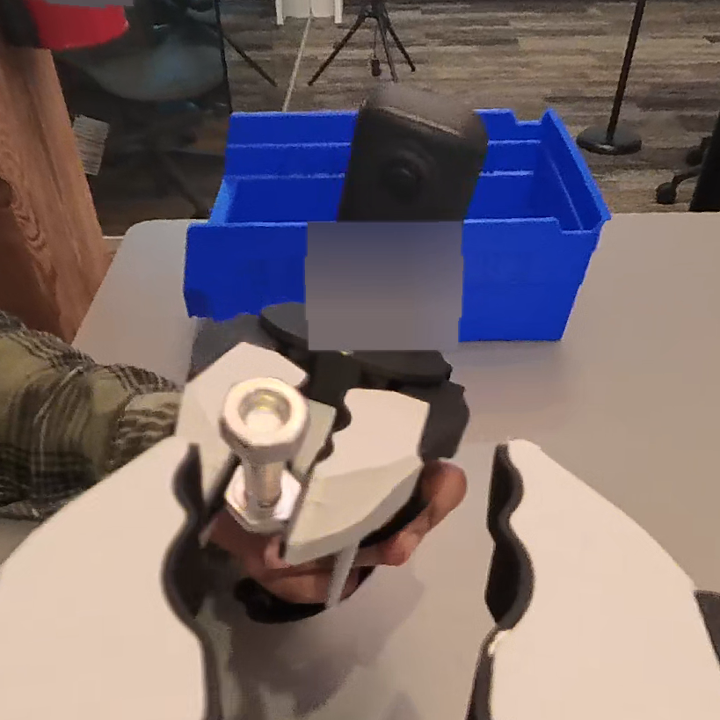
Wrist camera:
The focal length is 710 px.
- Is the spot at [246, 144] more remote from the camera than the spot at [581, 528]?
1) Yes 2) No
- 1) Yes
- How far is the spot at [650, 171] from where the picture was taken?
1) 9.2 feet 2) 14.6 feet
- 1) 9.2 feet
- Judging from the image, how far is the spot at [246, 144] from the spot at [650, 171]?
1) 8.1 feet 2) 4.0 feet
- 1) 8.1 feet
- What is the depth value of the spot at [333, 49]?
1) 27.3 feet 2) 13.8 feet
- 2) 13.8 feet
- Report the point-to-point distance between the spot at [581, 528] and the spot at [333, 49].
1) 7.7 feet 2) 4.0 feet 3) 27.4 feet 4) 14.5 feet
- 4) 14.5 feet
